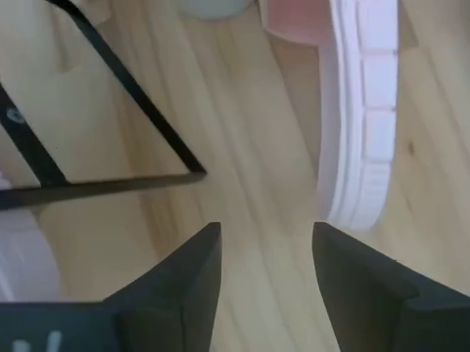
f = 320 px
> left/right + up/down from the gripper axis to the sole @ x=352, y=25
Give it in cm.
right: 3.9, then up: 7.1
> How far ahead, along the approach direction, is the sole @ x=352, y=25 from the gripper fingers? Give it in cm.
6.3
